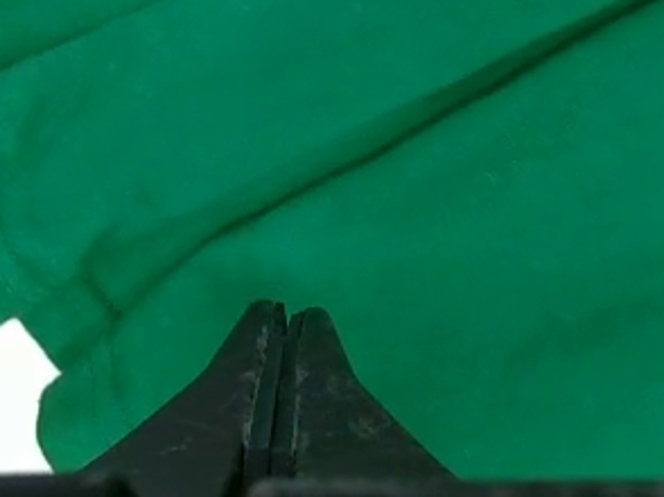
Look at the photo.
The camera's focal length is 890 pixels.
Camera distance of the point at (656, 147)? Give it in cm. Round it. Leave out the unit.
15
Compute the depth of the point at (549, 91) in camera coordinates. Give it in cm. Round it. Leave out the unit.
15
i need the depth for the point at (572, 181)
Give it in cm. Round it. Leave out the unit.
16
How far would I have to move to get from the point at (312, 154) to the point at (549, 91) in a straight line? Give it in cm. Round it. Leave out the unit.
4
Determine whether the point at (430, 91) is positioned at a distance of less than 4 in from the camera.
no
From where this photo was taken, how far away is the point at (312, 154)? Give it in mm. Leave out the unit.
156
